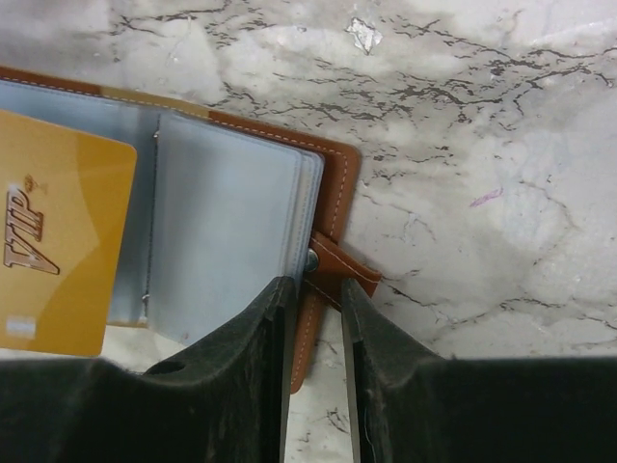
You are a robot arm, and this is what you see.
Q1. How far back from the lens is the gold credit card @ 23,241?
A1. 13.3 centimetres

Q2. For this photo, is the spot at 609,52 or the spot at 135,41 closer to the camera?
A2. the spot at 609,52

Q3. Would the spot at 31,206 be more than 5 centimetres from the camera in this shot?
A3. yes

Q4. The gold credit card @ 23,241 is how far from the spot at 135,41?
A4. 8.4 centimetres

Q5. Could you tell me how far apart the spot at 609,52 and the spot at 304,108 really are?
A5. 9.3 centimetres

